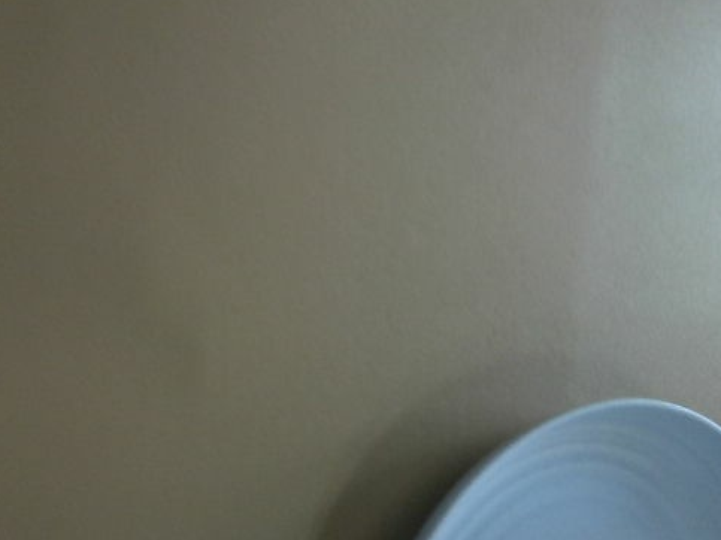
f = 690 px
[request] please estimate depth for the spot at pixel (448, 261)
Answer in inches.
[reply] Around 10.7 inches
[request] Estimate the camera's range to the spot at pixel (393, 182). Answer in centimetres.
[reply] Around 26.1 centimetres
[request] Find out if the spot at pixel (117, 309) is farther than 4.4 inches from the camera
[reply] Yes
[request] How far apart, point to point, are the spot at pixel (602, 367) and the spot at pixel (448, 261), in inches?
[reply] Around 3.5 inches
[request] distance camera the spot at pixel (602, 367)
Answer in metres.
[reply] Around 0.304 metres
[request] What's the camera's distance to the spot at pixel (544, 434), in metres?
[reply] Around 0.261 metres
